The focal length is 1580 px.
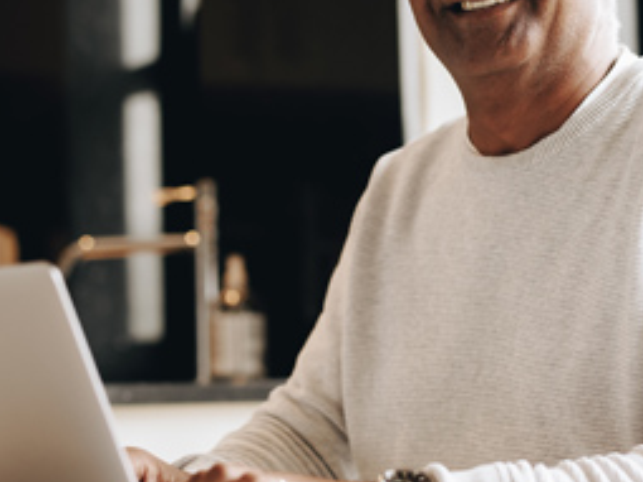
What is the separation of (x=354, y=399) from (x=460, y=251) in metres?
0.19

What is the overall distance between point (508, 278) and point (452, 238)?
0.35ft

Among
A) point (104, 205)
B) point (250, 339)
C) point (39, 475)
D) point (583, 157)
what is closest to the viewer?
point (39, 475)

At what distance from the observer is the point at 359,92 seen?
3299 mm

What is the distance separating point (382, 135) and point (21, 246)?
1.05 metres

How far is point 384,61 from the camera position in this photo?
3275 millimetres

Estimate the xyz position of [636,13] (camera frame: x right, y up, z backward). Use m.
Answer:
(0.54, 0.39, -2.69)

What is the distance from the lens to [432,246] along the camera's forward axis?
1577mm

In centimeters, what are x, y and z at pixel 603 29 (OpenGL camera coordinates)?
(28, 21, -154)

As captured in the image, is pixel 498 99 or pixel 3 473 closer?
pixel 3 473

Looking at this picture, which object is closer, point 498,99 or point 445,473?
point 445,473

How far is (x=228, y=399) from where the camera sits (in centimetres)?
246

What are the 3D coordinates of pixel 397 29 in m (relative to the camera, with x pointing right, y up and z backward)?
(0.16, 0.43, -3.23)

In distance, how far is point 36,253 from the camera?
3.75m

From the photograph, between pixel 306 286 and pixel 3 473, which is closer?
pixel 3 473

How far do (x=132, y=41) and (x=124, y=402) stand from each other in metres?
1.43

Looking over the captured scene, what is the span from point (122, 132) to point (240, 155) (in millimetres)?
295

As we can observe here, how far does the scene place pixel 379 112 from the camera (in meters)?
3.28

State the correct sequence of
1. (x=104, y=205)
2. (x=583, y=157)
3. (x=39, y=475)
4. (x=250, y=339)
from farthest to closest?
(x=104, y=205) → (x=250, y=339) → (x=583, y=157) → (x=39, y=475)

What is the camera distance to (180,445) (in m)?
2.44

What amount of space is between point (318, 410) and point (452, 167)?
286 mm

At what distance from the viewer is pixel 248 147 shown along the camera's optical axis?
3467mm

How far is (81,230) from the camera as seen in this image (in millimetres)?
3526
